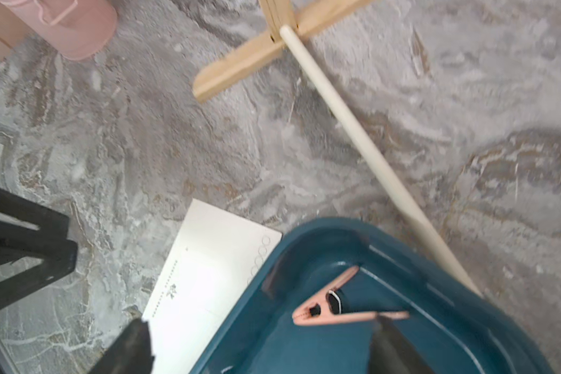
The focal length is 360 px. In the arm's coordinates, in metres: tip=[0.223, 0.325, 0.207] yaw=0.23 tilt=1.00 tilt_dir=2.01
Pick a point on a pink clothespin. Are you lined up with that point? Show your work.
Pink clothespin: at (320, 311)
Where the gripper would land if it went straight down: (342, 344)
Offset right in the image ≈ -0.014 m
Offset up in the image ≈ 0.020 m
Image right, in the arm's axes = (cos(yaw), sin(yaw)) = (cos(0.23), sin(0.23)) = (0.974, 0.228)
Image up, in the arm's axes = (-sin(yaw), cos(yaw)) = (-0.228, 0.974)
Move = offset right · image right + offset up · image up = -0.014 · (0.974, 0.228) + 0.020 · (-0.228, 0.974) = (-0.018, 0.016) m
Target = tip + move = (0.223, 0.325) + (-0.018, 0.016) = (0.205, 0.341) m
Length of the move = √((-0.018)² + 0.016²) = 0.024 m
Lined up (within 0.02 m)? 0.024 ≥ 0.02, so no
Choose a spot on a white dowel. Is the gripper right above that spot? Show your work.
White dowel: at (380, 167)
Where the gripper would land if it went straight down: (342, 344)
Offset right in the image ≈ 0.042 m
Offset up in the image ≈ 0.113 m
Image right, in the arm's axes = (cos(yaw), sin(yaw)) = (cos(0.23), sin(0.23)) = (0.974, 0.228)
Image up, in the arm's axes = (-sin(yaw), cos(yaw)) = (-0.228, 0.974)
Move = offset right · image right + offset up · image up = 0.042 · (0.974, 0.228) + 0.113 · (-0.228, 0.974) = (0.015, 0.120) m
Target = tip + move = (0.223, 0.325) + (0.015, 0.120) = (0.238, 0.445) m
Length of the move = √(0.015² + 0.120²) = 0.121 m
Lined up (within 0.02 m)? 0.121 ≥ 0.02, so no
